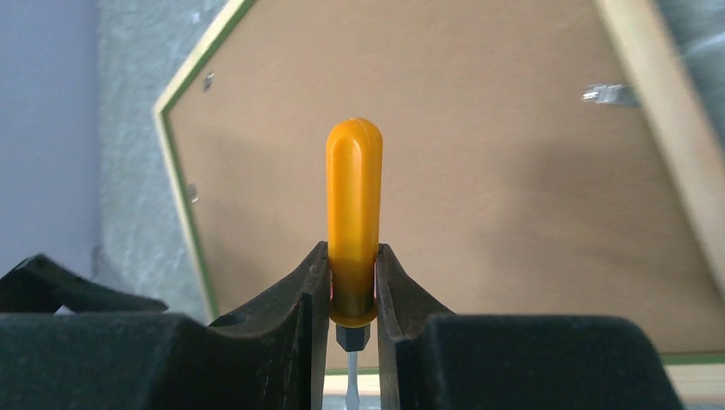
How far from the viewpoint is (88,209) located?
0.681 meters

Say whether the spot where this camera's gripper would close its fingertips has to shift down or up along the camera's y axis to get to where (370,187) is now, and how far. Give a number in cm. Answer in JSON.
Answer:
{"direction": "up", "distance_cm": 2.3}

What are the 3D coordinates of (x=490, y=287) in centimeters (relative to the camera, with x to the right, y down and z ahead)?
(7.0, 4.8, 21.3)

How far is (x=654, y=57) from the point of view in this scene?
6.14 inches

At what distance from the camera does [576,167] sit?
179 millimetres

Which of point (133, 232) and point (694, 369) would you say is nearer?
point (694, 369)

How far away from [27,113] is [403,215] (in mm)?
663

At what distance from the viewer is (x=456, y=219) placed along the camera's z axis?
0.729 ft

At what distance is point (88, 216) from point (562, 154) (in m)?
0.800

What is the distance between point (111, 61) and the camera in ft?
1.845

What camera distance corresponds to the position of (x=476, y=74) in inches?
8.09

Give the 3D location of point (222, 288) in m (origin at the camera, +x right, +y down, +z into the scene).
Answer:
(-0.156, 0.090, 0.393)

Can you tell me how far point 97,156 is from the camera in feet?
2.167

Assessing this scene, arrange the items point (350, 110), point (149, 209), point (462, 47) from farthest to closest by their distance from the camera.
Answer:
point (149, 209), point (350, 110), point (462, 47)

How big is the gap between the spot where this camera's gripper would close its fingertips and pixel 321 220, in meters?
0.138

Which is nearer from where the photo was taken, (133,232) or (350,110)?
(350,110)

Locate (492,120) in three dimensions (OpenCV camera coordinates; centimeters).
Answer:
(6.7, -4.5, 20.3)

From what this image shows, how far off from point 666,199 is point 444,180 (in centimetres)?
10.7

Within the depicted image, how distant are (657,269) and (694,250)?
15 millimetres

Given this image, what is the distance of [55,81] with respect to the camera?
58.4 centimetres

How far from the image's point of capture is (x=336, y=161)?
10.7 centimetres

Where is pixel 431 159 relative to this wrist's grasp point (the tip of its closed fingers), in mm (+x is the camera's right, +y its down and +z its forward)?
(44, -46, 80)

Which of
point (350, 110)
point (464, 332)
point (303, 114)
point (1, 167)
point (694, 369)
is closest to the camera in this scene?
point (464, 332)

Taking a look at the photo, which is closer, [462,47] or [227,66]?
[462,47]

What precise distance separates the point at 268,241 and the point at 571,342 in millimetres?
317

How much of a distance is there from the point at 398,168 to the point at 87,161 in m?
0.664

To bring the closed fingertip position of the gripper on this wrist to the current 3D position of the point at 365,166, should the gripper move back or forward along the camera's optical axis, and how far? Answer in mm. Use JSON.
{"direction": "back", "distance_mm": 43}
